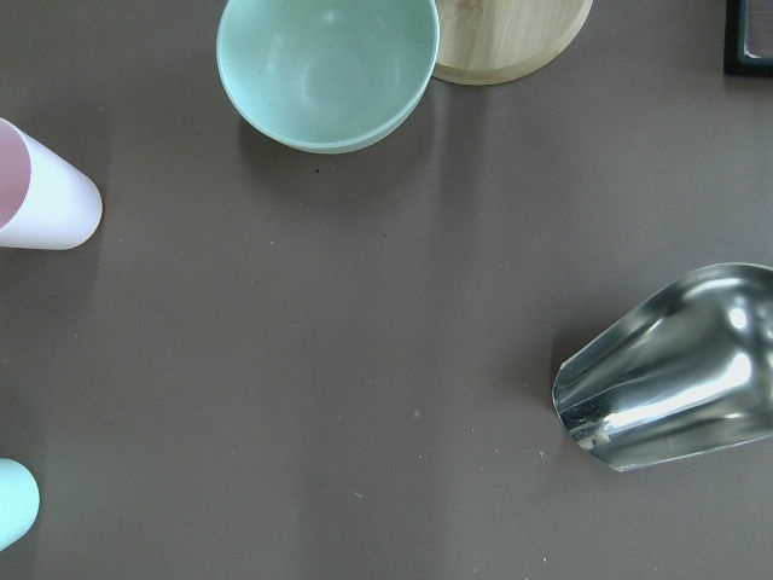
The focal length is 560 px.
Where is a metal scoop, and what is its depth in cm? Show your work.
Location: (672, 383)
Edge pixels: (653, 296), (690, 455)
Size in pixels = √((690 − 653)² + (455 − 296)²) = 163 px
Real size ≈ 9.2 cm
Depth = focal length × real size ÷ size in pixels = 560 × 9.2 ÷ 163 = 31.6 cm
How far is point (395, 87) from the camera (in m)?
0.362
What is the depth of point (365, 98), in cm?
37.1
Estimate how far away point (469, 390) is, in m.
0.354
